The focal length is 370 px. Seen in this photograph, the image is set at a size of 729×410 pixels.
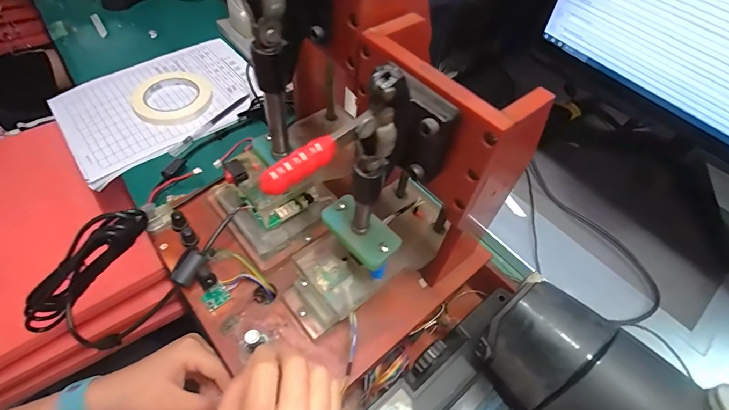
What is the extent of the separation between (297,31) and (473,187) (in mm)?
154

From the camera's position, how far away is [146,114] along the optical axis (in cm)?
53.9

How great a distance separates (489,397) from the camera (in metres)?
0.30

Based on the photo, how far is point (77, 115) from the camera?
21.10 inches

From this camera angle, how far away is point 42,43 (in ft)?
3.16

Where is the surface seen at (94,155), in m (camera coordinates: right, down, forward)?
(-0.362, -0.066, 0.498)

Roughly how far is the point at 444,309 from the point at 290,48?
277 millimetres

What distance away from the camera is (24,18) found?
886 millimetres

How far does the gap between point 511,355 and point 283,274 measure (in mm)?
203

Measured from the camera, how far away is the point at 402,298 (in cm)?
34.7

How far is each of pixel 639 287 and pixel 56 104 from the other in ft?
2.68

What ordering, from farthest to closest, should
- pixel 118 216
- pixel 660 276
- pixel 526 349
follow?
pixel 660 276 > pixel 118 216 > pixel 526 349

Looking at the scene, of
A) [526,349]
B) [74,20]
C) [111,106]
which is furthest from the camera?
[74,20]

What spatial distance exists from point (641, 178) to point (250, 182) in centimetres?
55.2

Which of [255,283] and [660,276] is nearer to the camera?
[255,283]

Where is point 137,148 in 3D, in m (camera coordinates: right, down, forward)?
(-0.307, -0.077, 0.502)

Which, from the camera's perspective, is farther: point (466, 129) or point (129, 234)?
point (129, 234)

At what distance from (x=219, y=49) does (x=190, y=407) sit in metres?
0.55

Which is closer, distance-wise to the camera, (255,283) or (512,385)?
(512,385)

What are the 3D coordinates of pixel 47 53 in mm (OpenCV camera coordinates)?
(-805, -385, 937)

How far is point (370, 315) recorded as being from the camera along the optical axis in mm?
338

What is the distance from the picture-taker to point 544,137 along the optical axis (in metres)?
0.62

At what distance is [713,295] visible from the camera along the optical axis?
42.9cm
